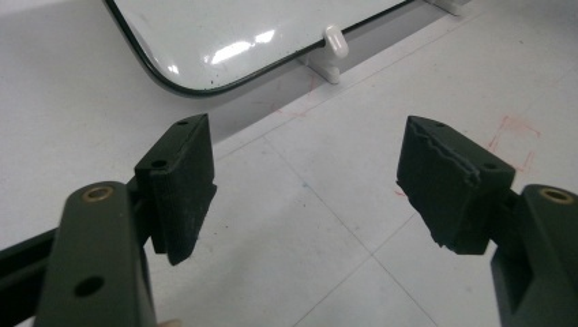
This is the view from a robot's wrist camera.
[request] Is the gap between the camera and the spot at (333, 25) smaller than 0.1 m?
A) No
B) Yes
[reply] A) No
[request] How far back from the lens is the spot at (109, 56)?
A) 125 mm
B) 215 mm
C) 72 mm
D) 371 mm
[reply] B) 215 mm
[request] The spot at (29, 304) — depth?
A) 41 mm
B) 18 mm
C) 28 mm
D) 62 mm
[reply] D) 62 mm
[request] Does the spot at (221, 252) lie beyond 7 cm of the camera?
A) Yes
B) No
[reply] A) Yes
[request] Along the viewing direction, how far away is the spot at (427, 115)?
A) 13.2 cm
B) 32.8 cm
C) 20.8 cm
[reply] C) 20.8 cm
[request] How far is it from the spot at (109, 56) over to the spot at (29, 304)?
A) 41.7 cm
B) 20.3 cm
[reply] B) 20.3 cm
